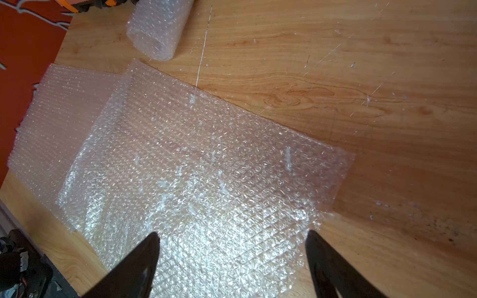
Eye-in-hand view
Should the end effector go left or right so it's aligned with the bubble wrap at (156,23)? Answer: left
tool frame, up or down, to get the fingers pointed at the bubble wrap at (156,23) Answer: up
